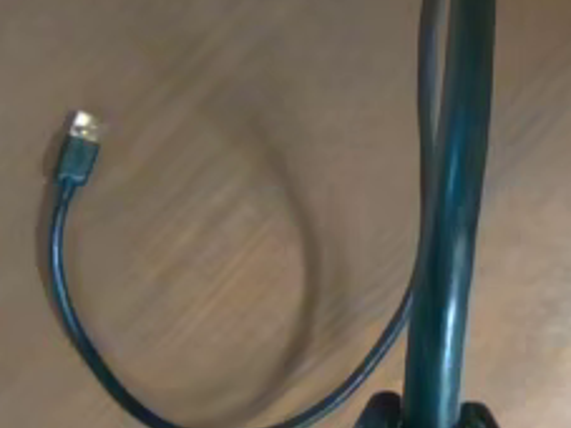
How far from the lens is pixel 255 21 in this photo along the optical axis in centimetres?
39.6

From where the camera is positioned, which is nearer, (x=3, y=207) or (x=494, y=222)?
(x=494, y=222)

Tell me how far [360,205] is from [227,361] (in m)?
0.09

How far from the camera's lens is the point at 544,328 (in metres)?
0.36

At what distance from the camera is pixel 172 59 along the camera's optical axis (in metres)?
0.40

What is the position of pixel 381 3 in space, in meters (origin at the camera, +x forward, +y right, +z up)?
(0.388, 0.046, 0.102)

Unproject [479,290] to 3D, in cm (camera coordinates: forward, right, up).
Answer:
(36.3, 8.8, -3.5)

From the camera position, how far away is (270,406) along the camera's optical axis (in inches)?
14.58

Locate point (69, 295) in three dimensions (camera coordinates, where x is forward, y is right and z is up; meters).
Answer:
(0.389, -0.093, -0.035)

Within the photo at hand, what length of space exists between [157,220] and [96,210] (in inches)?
1.10

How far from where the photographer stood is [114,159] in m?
0.40

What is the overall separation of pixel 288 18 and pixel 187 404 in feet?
0.60

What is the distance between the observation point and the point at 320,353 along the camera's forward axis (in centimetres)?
37.0

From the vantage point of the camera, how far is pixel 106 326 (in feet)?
1.26

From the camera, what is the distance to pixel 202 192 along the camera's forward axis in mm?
388

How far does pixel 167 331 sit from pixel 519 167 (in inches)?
6.88

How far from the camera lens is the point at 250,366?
374 mm

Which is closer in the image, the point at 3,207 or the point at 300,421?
the point at 300,421

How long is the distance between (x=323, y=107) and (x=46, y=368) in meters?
0.17

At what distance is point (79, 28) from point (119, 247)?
0.11m
